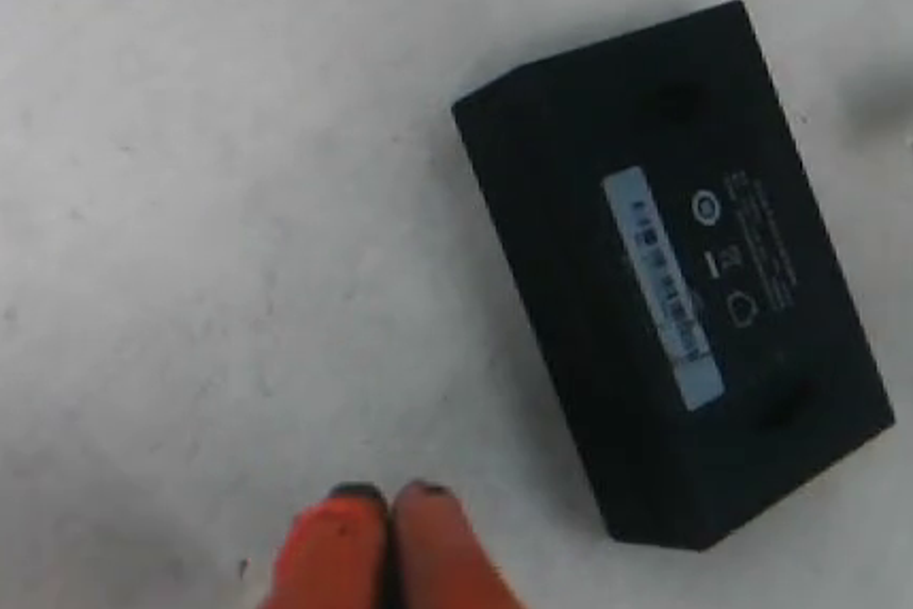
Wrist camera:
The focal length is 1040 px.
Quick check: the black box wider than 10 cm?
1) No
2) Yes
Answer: 1
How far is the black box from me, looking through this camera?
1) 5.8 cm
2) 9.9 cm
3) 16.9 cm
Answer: 3
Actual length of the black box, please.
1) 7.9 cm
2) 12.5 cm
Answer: 1
